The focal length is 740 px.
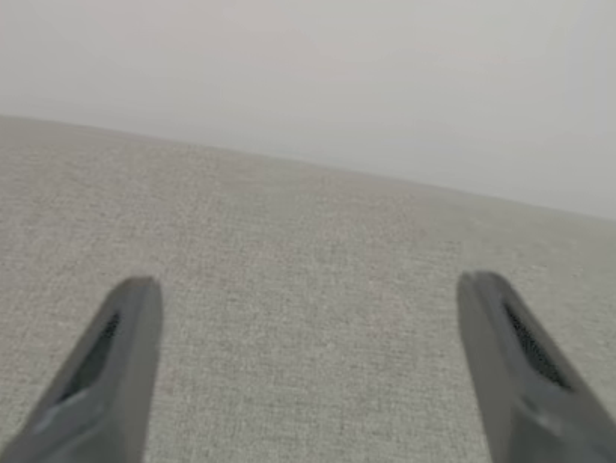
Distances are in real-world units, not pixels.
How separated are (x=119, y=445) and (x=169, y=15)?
56.2 cm

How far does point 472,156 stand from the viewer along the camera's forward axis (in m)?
0.661

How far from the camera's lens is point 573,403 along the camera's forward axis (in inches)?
3.08

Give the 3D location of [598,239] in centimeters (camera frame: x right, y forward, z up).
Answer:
(17.9, 45.9, -0.3)

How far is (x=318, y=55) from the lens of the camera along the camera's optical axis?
61.5 cm

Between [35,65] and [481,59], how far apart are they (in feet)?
1.234

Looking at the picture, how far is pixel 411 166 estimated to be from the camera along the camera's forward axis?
665 millimetres

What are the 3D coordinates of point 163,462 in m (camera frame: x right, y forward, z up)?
(-0.049, 0.259, -0.078)

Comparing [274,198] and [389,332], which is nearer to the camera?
[389,332]

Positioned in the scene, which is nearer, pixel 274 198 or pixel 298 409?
pixel 298 409

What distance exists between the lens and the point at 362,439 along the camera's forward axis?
278 millimetres

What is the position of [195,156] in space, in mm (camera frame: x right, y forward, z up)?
(-73, 474, 50)

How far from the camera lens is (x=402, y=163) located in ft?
2.177

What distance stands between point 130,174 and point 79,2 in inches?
9.31

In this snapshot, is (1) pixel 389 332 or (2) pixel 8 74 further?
(2) pixel 8 74

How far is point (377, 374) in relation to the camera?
309 mm

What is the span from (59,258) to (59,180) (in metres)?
0.082

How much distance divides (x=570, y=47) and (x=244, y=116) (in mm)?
282

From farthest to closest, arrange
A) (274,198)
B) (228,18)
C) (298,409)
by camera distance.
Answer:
1. (228,18)
2. (274,198)
3. (298,409)

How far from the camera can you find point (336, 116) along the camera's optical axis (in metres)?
0.644

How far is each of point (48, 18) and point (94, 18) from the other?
0.037 metres

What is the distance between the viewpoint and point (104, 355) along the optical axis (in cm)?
9.0

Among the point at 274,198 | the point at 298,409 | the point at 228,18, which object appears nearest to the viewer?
the point at 298,409
